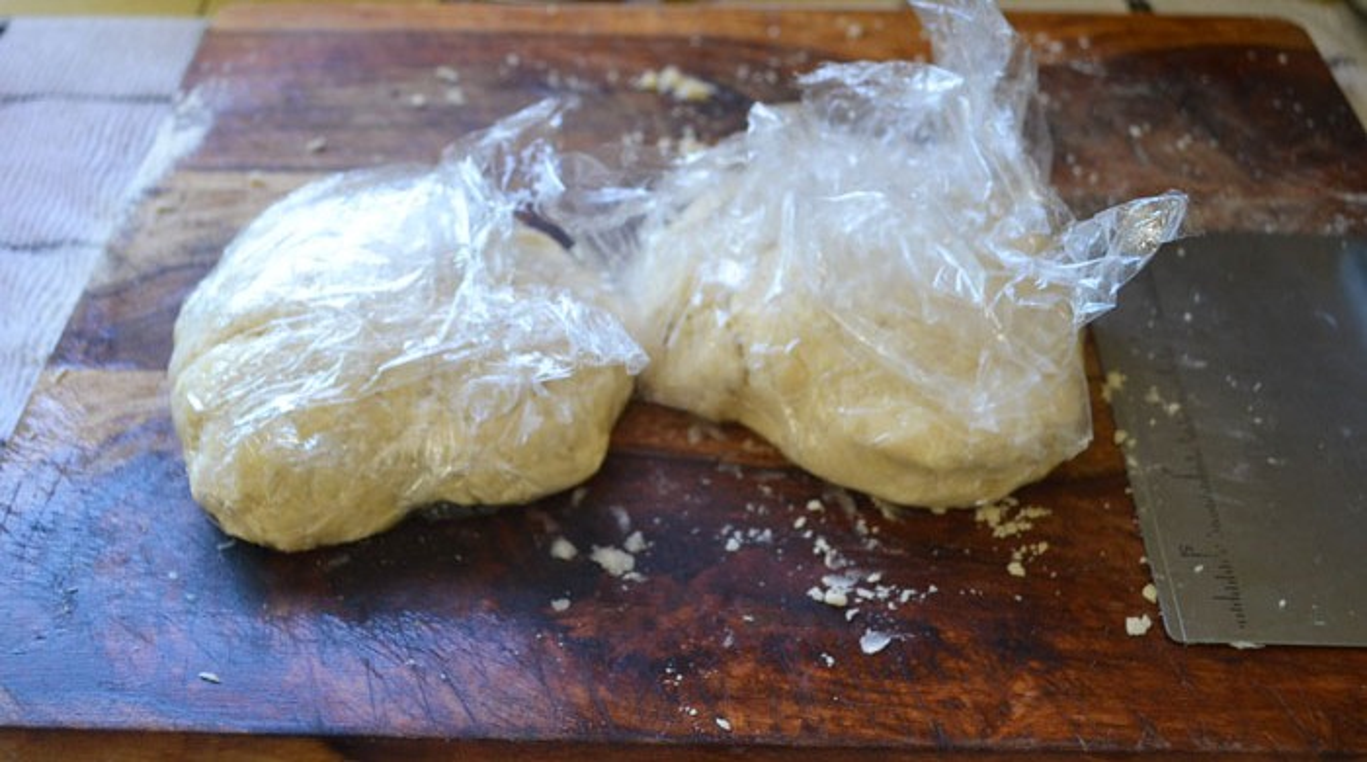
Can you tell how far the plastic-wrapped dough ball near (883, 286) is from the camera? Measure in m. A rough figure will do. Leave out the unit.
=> 0.52
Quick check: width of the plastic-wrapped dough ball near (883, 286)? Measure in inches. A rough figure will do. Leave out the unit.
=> 5
